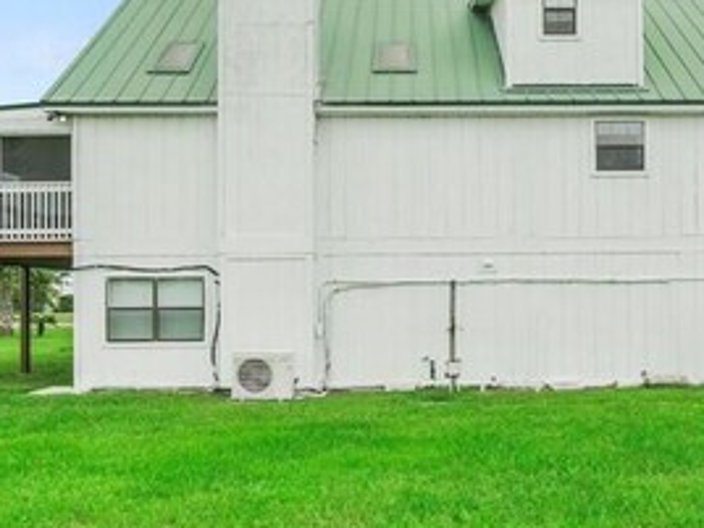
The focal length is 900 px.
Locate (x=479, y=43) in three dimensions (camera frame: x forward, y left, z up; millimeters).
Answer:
(15707, -2300, 3959)

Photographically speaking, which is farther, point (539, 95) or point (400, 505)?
point (539, 95)

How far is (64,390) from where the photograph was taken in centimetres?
1489

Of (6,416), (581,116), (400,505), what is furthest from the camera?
(581,116)

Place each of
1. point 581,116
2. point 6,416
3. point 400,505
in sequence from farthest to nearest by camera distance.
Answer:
1. point 581,116
2. point 6,416
3. point 400,505

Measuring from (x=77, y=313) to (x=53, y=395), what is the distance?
4.51ft

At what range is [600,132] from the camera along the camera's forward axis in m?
14.2

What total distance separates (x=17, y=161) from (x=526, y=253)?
30.2ft

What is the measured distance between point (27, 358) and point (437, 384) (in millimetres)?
9612

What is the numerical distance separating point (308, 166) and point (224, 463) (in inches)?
257

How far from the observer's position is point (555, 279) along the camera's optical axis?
14.2 meters

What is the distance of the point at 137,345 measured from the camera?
14.9 metres

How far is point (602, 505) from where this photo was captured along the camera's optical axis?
6284 mm

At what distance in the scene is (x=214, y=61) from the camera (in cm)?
1543

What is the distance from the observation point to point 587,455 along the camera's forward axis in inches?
315

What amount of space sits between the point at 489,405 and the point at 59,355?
1536 centimetres

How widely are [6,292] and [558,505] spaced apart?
36.3 metres

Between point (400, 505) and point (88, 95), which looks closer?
point (400, 505)

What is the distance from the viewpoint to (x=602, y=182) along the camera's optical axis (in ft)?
46.5

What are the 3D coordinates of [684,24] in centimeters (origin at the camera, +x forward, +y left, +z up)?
(1614, -625, 450)

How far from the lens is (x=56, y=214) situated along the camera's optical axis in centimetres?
1518

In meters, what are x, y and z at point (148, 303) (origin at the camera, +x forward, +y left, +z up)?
(14.92, 3.25, -0.61)
